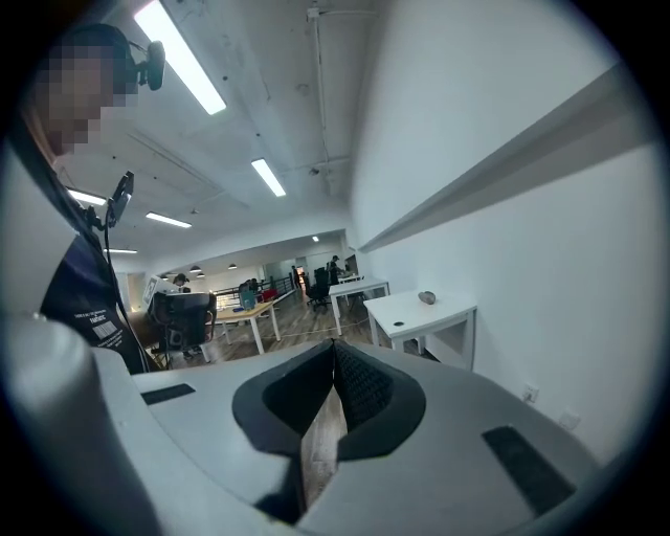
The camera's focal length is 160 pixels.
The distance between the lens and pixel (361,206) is 275cm.
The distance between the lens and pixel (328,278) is 482cm.
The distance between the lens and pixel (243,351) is 247cm.
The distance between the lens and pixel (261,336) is 315cm.
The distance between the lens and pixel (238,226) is 438cm.
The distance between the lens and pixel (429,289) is 138cm.
